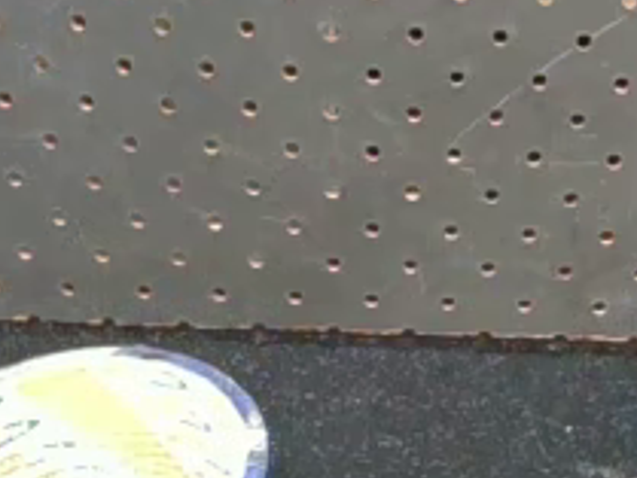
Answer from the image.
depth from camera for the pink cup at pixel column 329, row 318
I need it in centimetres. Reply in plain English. I can't spot any pink cup.
